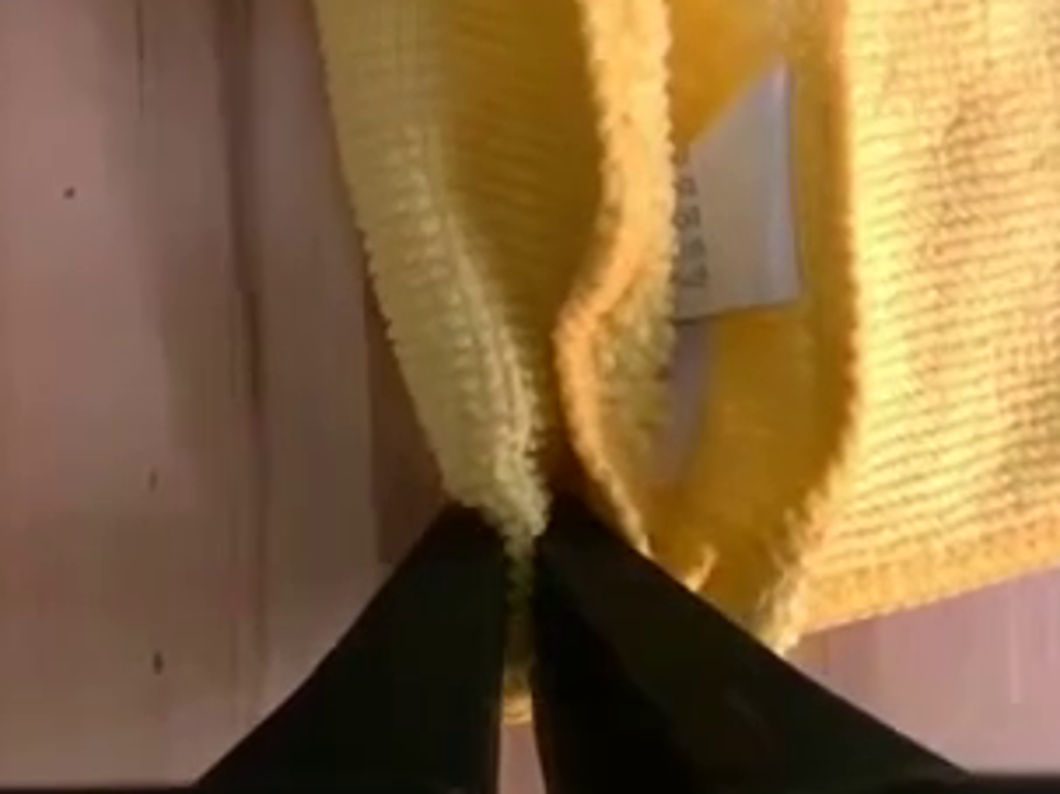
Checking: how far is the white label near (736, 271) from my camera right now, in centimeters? 10.8 cm
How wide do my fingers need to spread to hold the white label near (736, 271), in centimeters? 1.1 cm
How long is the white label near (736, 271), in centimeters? 2.0 cm
